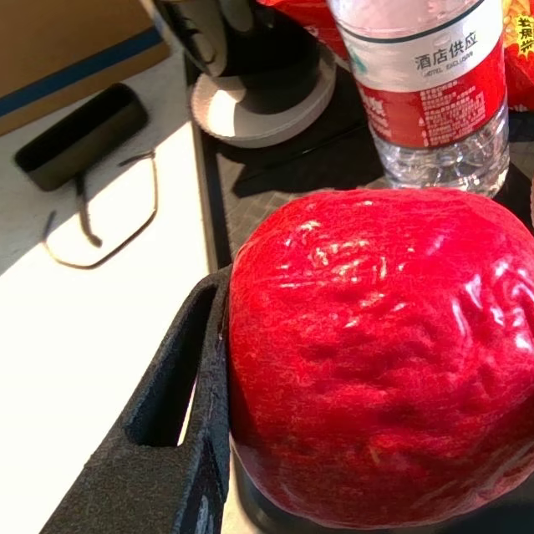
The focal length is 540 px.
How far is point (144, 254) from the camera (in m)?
0.378
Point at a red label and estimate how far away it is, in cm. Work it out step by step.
Position in the image: (422, 119)
Endpoints: (369, 122), (505, 85)
Span in the image = √((505 - 369)² + (122 - 85)²) = 141 px
True span ≈ 6.3 cm
Distance = focal length · true span / span in the image = 540 · 6.3 / 141 = 24.1 cm
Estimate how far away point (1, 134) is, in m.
0.470
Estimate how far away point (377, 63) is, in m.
0.218
